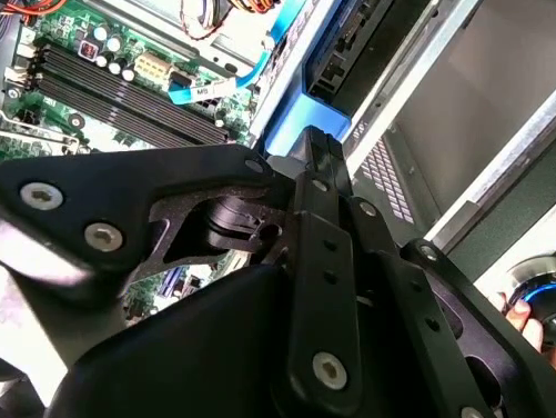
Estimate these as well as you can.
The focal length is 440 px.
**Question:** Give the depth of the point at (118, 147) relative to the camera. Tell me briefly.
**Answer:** It's 32.0 cm away.

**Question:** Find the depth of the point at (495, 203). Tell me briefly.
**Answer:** About 15.3 cm from the camera.

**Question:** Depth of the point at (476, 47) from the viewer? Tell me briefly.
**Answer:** It's roughly 23.9 cm from the lens.

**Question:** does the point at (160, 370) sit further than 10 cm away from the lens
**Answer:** nope

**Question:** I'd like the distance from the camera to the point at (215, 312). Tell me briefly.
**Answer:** I'd estimate 7.4 cm.

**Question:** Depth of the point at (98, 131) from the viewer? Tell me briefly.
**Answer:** 31.4 cm, roughly.

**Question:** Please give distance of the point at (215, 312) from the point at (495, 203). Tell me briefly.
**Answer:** About 11.9 cm.

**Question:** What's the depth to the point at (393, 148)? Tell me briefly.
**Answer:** About 27.8 cm from the camera.

